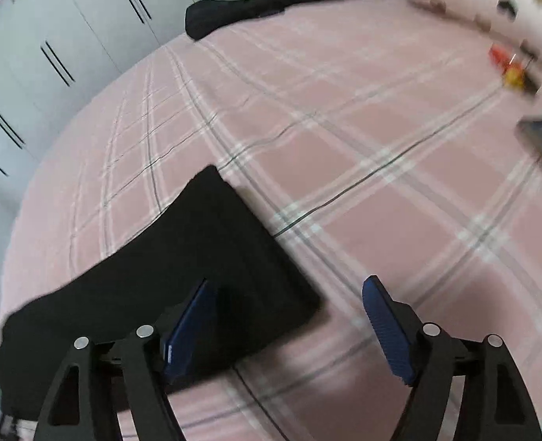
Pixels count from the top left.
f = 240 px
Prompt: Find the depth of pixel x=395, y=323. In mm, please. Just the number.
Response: 73

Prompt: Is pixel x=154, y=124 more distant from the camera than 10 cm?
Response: Yes.

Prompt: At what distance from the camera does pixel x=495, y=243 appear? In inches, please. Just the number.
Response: 4

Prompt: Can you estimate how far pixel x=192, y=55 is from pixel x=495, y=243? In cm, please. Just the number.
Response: 63

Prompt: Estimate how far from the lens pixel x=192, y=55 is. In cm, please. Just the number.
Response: 46

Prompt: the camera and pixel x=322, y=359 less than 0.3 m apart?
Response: Yes.

